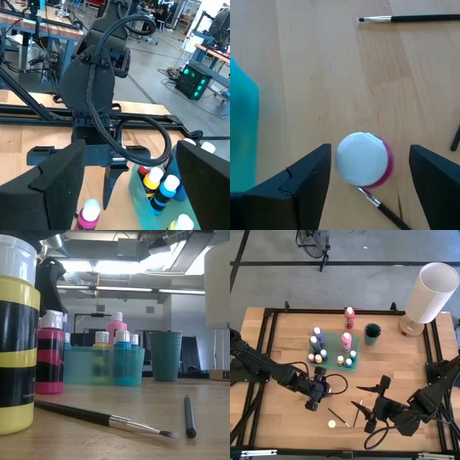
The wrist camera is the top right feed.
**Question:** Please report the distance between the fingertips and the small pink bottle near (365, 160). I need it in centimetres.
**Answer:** 0.7 cm

